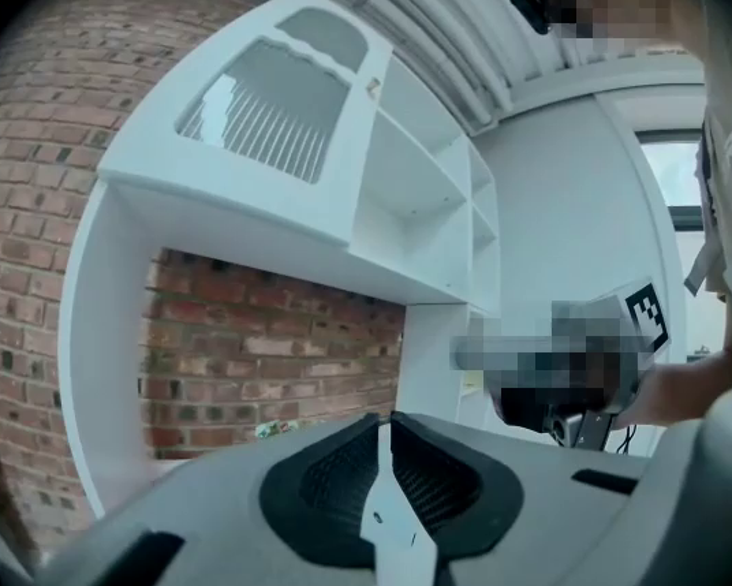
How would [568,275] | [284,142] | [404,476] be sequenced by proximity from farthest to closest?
[568,275], [284,142], [404,476]

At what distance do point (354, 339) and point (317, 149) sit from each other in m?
0.520

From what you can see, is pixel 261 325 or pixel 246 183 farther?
pixel 261 325

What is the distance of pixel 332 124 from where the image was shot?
0.857ft

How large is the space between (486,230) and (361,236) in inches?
18.94

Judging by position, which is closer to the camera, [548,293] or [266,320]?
[266,320]

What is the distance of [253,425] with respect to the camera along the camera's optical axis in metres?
0.426

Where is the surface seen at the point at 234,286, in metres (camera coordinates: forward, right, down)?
(0.438, -0.304, -0.020)

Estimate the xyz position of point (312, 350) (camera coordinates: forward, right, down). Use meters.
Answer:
(0.549, -0.150, 0.157)

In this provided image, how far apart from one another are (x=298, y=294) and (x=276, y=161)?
0.367 m

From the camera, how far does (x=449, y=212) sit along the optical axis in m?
0.607

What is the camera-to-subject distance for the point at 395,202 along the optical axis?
0.644 meters

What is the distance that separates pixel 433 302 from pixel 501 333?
603 millimetres

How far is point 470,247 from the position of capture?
21.68 inches

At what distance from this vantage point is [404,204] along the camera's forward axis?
0.646m

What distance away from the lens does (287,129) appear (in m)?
0.222

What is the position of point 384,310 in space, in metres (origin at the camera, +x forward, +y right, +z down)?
(0.727, 0.065, 0.063)

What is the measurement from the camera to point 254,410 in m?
0.436

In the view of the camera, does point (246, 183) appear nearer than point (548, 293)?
Yes

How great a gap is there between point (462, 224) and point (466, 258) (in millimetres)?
111

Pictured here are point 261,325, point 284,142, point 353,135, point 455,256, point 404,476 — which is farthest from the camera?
point 455,256

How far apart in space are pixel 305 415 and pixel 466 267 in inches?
24.36

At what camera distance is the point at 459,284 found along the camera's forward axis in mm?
545
